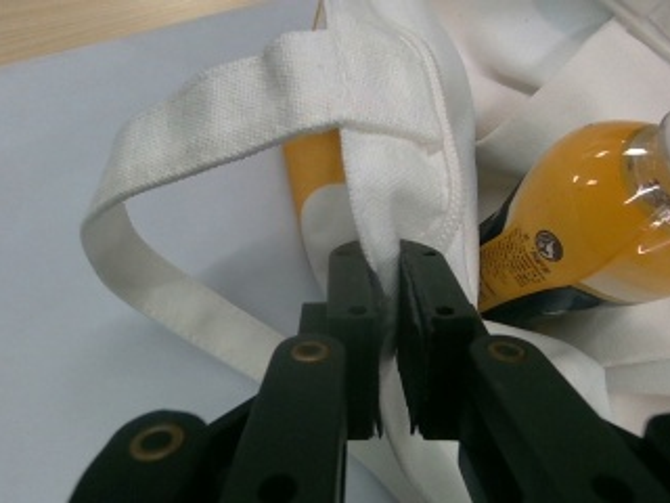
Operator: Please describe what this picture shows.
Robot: The picture shows a dark two-jawed gripper closed around the edge of a white fabric bag with a looping handle, with a bottle of orange liquid lying to the right.
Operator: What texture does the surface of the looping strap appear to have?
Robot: The strap has a coarse, woven fabric texture.
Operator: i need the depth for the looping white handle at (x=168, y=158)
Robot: 9.4 cm.
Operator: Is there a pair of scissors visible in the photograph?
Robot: No, there are no scissors visible in the photograph.
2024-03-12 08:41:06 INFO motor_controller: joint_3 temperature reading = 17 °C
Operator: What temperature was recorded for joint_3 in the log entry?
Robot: 17 °C
